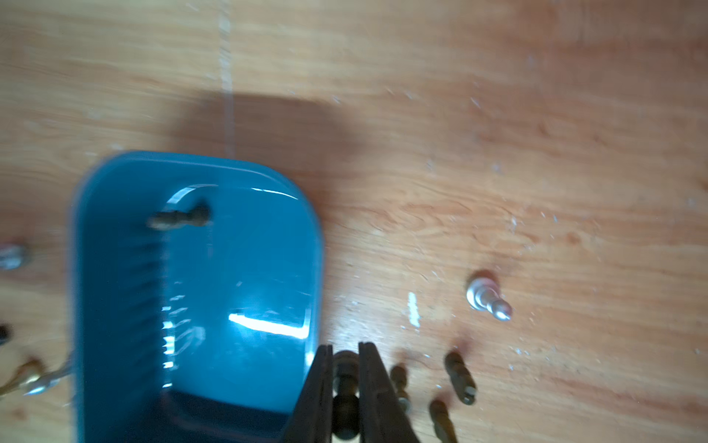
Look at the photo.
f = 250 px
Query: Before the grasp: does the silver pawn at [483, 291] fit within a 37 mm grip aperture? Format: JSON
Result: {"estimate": true}
